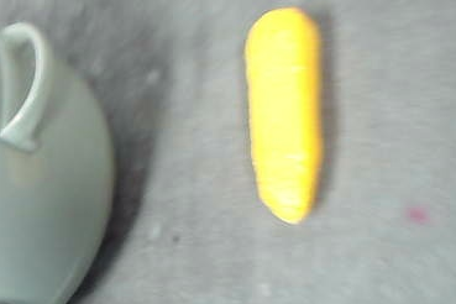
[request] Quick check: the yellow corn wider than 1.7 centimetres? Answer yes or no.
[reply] Yes.
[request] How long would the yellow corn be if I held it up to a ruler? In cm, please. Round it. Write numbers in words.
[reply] Thirteen centimetres.
